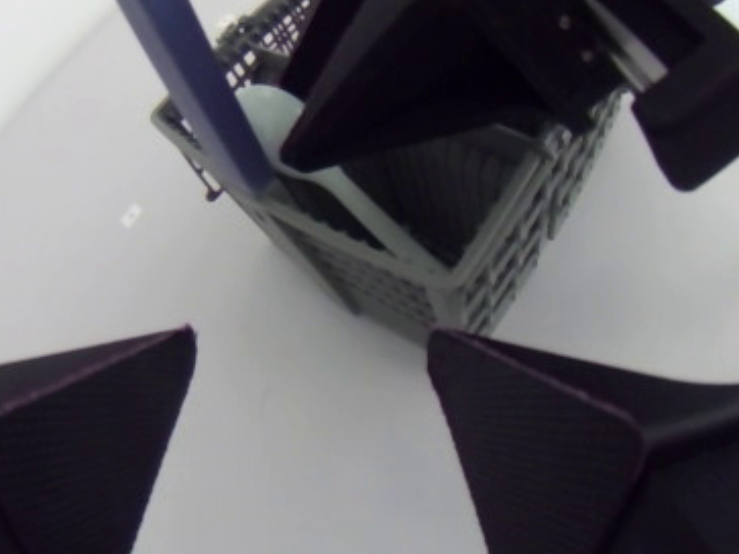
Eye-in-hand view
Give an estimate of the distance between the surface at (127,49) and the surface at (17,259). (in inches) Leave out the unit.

11.0

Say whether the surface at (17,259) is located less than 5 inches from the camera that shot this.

no

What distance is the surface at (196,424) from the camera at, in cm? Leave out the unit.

23.8

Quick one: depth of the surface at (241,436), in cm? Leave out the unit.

23.0

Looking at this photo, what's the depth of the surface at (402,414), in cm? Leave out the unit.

21.7

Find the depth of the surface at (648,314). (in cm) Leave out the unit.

20.4

